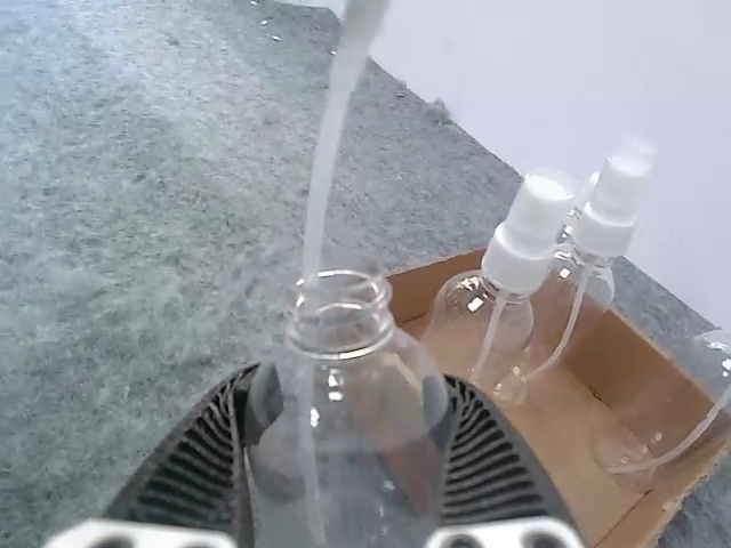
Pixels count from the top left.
What's the depth of the spot at pixel (583,486) in this frame? A rough figure will do. Use a full sentence.
=> The camera depth at the spot at pixel (583,486) is 31 cm.
In terms of distance from the camera, does the spot at pixel (565,395) exceed the spot at pixel (359,514)? Answer yes or no.
=> Yes.
Measure the straight-line distance from the spot at pixel (583,486) to the spot at pixel (565,395). A rough figure will do. Use a full sentence.
=> The 3D distance between the spot at pixel (583,486) and the spot at pixel (565,395) comes to 6 cm.
How far are the spot at pixel (149,478) and the spot at pixel (506,153) from each other? A rough figure will do. Use a full sentence.
=> Going straight from the spot at pixel (149,478) to the spot at pixel (506,153) covers 59 cm.
Quick sanity check: the spot at pixel (149,478) more than 20 cm out from the camera? Answer yes or no.
=> No.
